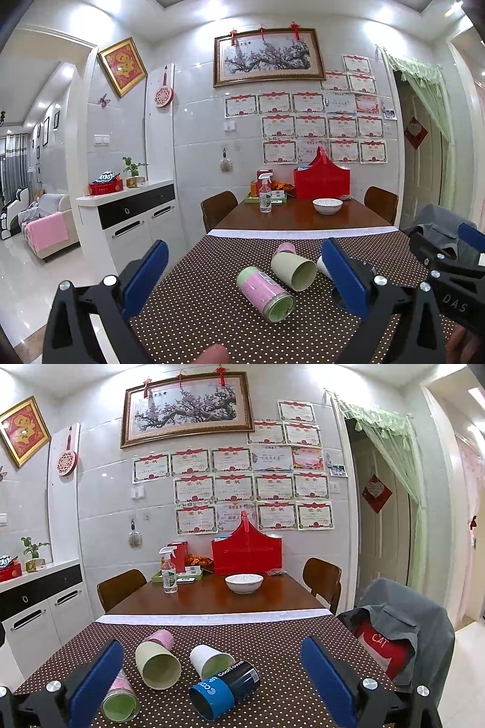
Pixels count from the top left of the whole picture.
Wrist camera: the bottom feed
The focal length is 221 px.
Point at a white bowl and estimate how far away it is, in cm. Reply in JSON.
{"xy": [245, 583], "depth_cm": 92.5}
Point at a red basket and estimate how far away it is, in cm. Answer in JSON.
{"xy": [247, 551], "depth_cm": 129.7}
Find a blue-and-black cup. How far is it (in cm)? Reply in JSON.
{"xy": [224, 690], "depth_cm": 31.1}
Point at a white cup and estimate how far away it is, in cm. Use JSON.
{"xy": [210, 660], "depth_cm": 38.7}
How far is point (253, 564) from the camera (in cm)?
131.5
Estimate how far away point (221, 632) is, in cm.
61.9
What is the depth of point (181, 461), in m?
1.376
